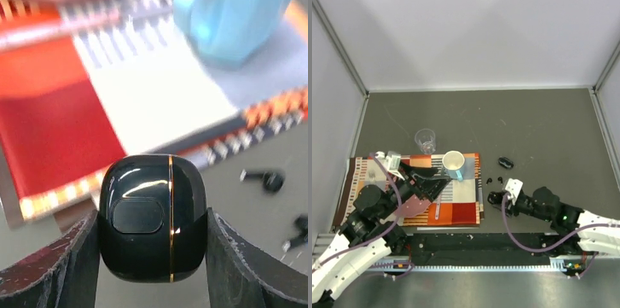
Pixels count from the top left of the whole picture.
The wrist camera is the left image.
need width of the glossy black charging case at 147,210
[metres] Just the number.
0.043
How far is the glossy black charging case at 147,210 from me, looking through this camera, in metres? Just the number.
0.132
